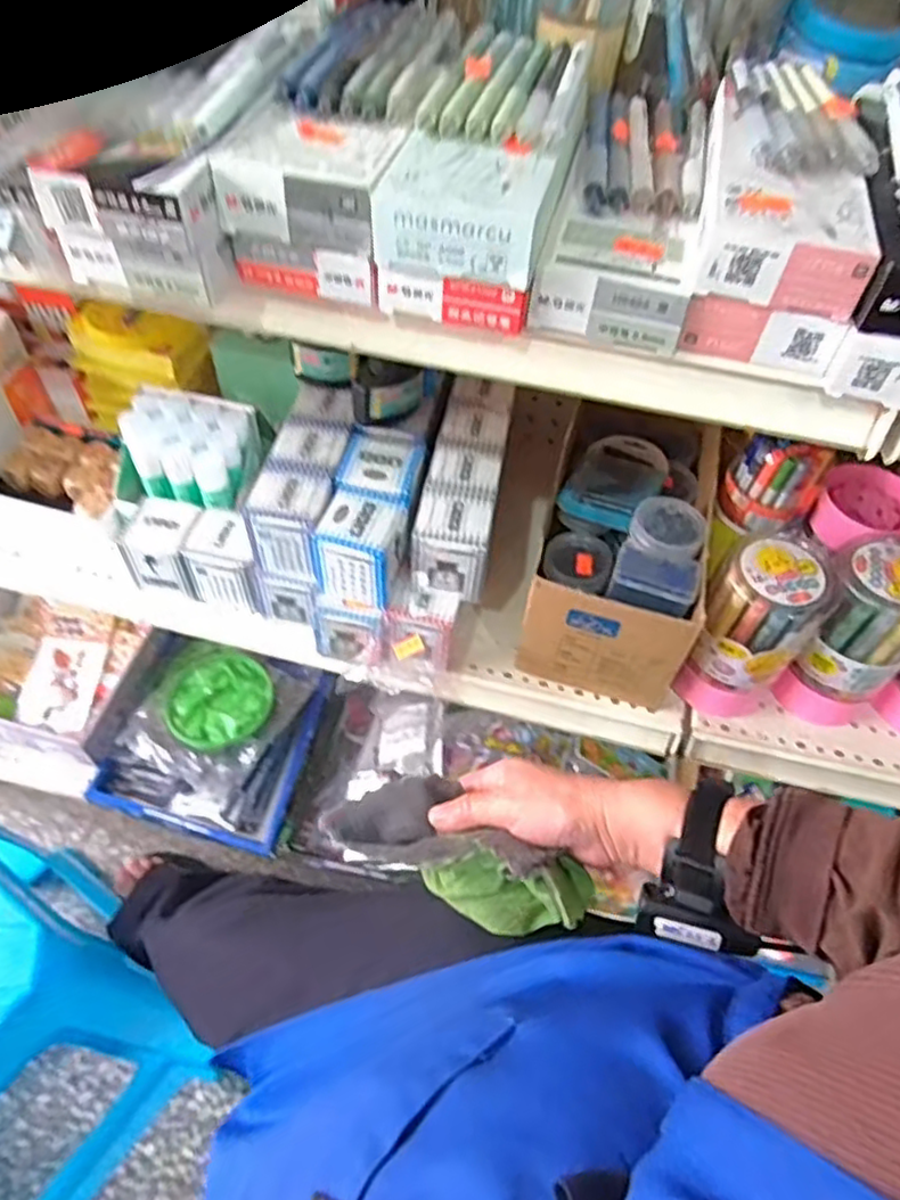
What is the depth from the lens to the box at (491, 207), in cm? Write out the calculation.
Opposite edges: (582, 42), (496, 334)
Real size across the line of sight ≈ 15.1 cm
Apparent size = √((582 - 496)² + (334 - 42)²) = 304 px
Focal length ≈ 740 px
Depth = focal length · real size / apparent size = 740 · 15.1 / 304 = 36.8 cm
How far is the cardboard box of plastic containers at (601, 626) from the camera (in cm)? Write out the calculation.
Opposite edges: (660, 416), (595, 696)
Real size across the line of sight ≈ 24.3 cm
Apparent size = √((660 - 595)² + (696 - 416)²) = 287 px
Depth = focal length · real size / apparent size = 740 · 24.3 / 287 = 62.7 cm
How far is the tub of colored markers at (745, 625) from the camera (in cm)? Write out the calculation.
Opposite edges: (810, 539), (694, 711)
Real size across the line of sight ≈ 15.6 cm
Apparent size = √((810 - 694)² + (711 - 539)²) = 207 px
Depth = focal length · real size / apparent size = 740 · 15.6 / 207 = 55.8 cm
